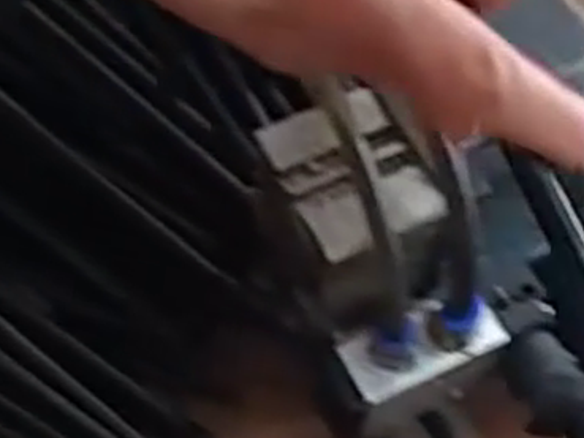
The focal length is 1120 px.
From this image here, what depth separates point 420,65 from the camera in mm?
271

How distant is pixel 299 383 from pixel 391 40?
0.733 feet

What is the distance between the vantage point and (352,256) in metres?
0.33

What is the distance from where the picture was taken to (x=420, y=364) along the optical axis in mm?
347

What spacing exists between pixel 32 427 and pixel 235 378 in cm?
8.6

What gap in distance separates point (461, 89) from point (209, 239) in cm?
21.3

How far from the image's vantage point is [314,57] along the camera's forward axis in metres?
0.29

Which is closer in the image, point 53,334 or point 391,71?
point 391,71

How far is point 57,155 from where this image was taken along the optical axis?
0.47 meters

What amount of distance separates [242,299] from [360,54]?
202 mm

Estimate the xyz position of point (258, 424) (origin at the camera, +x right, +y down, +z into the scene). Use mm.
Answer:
(-14, 87, 470)

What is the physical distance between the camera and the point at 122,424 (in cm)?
44.4

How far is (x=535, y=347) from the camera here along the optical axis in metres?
0.36

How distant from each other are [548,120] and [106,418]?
0.788 ft

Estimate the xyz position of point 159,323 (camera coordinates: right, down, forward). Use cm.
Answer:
(-5.6, 4.4, 46.5)

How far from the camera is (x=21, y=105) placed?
48.0cm

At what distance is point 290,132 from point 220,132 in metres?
0.12

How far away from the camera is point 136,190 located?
47.4 cm

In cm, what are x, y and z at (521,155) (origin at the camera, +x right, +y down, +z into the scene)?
(5.7, -1.6, 28.4)
